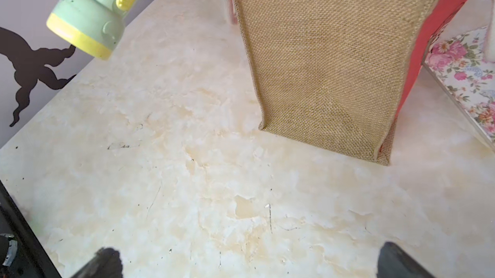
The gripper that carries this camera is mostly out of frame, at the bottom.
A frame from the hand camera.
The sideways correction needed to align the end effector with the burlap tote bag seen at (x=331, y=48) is 83 mm to the right.
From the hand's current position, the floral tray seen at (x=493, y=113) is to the right.
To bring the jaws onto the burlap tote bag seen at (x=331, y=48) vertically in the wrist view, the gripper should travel 21 mm up.
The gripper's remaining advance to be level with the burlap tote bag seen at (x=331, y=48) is 211 mm.
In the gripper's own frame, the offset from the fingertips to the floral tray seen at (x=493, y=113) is 317 mm to the right, 68 mm down and 247 mm forward.
